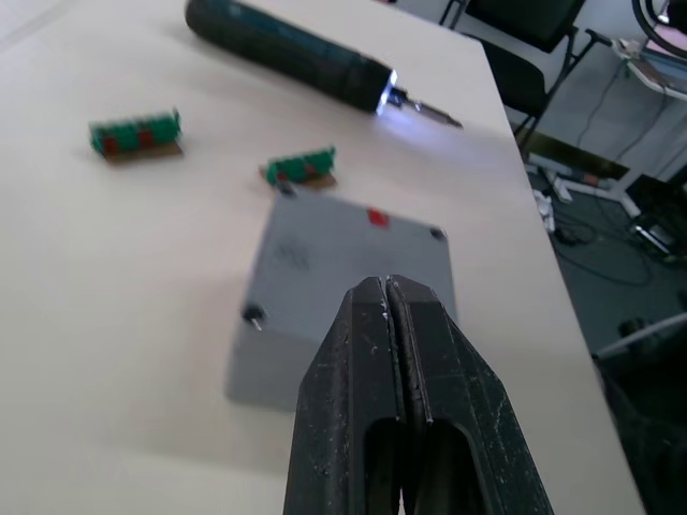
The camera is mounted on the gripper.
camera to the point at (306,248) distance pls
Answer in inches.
approximately 5.8 in

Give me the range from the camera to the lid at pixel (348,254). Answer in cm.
approximately 15.3 cm

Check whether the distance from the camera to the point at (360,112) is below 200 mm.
no

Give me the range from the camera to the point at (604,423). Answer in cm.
approximately 20.1 cm

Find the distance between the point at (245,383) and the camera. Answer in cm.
approximately 14.2 cm

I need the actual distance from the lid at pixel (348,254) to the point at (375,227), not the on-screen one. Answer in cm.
approximately 2.1 cm

